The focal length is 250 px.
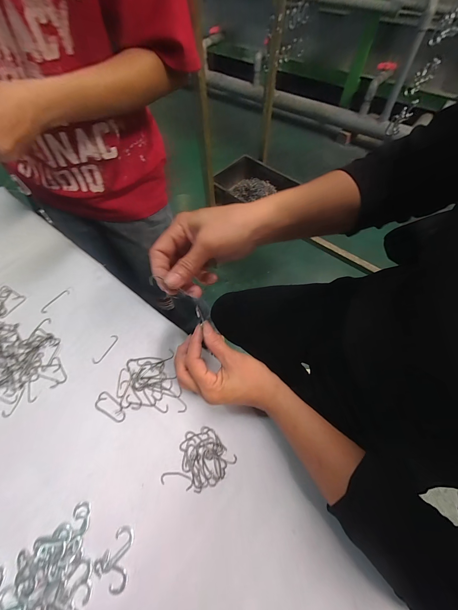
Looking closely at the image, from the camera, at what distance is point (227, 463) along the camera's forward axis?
0.950 feet

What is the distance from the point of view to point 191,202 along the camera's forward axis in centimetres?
183.7

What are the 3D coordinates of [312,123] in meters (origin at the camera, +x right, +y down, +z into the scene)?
(0.675, -1.464, 2.051)

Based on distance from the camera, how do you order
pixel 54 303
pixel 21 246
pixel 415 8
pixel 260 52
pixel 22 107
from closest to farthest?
1. pixel 22 107
2. pixel 54 303
3. pixel 21 246
4. pixel 415 8
5. pixel 260 52

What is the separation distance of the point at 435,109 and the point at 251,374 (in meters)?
2.43

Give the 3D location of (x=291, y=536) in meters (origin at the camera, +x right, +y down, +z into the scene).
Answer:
(0.063, 0.233, 0.254)

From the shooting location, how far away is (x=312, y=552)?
248 mm

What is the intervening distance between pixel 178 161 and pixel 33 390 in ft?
5.37

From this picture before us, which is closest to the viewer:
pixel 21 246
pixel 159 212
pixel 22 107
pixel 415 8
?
pixel 22 107

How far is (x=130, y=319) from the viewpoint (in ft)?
1.26

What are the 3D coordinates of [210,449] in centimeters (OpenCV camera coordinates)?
(-2.1, 16.9, 29.5)

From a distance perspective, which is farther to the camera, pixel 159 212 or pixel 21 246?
pixel 159 212

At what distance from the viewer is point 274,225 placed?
261mm

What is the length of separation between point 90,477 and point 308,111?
2.62 meters

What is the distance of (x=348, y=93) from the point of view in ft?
6.54

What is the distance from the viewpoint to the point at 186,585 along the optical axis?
24.1cm

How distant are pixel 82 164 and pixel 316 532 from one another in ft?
2.06

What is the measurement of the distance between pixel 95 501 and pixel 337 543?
25.4cm

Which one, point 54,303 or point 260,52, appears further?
point 260,52

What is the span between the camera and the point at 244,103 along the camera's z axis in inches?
91.30

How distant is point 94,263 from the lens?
1.419 feet

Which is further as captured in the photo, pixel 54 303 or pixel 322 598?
pixel 54 303

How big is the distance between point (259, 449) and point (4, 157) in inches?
18.38
